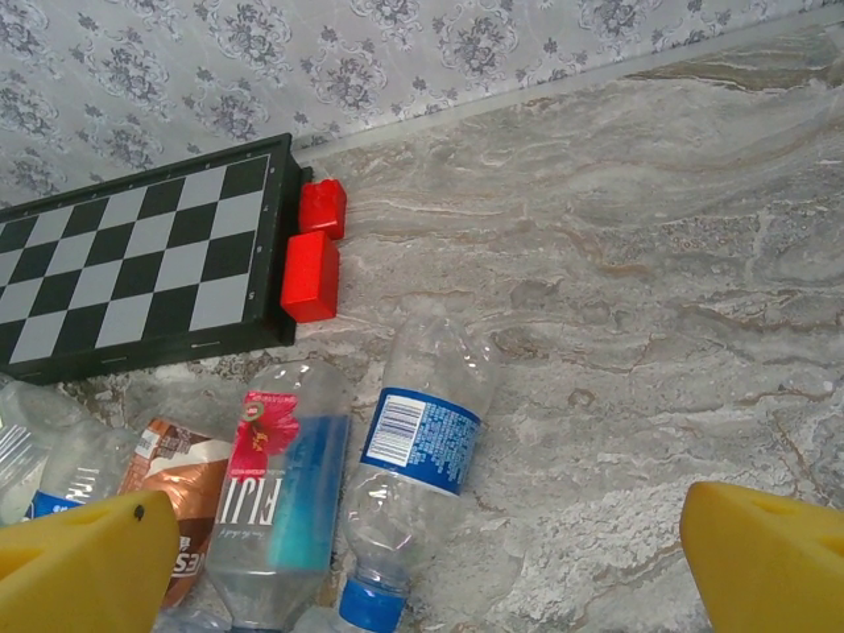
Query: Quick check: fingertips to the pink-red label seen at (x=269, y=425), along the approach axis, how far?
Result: 162 millimetres
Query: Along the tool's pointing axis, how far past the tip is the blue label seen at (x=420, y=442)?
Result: 133 millimetres
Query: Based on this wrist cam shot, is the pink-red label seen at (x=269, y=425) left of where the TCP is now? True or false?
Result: true
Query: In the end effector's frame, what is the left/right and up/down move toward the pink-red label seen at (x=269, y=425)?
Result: 85 millimetres to the left, 103 millimetres down
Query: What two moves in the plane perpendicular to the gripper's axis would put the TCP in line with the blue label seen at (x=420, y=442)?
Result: 2 millimetres to the left, 91 millimetres down
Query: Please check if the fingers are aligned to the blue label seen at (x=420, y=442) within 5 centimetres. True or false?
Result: false
